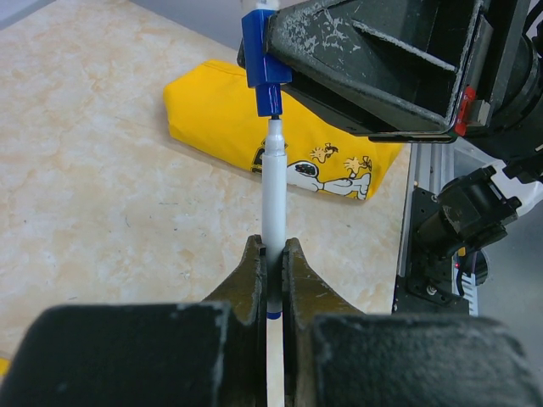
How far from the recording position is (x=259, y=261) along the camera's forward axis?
113 millimetres

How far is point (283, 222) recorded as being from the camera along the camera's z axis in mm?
125

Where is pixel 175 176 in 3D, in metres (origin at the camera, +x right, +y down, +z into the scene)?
(-0.140, -0.038, 0.461)

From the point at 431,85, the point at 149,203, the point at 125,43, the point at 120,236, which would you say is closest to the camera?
the point at 431,85

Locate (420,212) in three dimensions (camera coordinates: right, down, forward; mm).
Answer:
(238, 14, 544)

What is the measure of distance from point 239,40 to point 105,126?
0.33 m

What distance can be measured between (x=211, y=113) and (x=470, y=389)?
48.0 cm

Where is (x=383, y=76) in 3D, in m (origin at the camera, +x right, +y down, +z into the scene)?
(0.042, -0.050, 0.129)

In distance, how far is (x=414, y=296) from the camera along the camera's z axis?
0.46 metres

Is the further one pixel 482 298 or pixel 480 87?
pixel 482 298

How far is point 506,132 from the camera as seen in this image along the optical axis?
0.630 ft

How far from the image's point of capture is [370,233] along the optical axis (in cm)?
50.2

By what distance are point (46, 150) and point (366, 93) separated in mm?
455

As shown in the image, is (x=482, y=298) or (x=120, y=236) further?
(x=482, y=298)

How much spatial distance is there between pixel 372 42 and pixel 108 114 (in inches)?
18.35

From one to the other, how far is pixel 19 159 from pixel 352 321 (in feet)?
1.66

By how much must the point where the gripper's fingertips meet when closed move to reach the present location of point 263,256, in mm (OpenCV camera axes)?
(-5, 0, -28)

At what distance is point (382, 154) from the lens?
1.744 ft

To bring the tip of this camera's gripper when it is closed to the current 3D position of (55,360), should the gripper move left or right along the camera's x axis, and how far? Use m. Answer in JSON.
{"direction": "left", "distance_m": 0.022}

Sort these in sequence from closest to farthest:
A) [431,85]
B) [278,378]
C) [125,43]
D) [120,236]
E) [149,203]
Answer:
1. [431,85]
2. [278,378]
3. [120,236]
4. [149,203]
5. [125,43]

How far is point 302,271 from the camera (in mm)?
104

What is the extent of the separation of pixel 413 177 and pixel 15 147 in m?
0.61

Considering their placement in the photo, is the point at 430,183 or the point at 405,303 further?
the point at 430,183

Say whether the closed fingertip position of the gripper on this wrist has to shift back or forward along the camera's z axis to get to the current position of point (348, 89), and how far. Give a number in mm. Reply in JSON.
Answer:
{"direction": "back", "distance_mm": 31}

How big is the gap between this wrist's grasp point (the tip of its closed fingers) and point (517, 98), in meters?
0.15

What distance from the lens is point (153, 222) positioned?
41.7cm

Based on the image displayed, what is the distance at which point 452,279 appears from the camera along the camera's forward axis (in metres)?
0.49
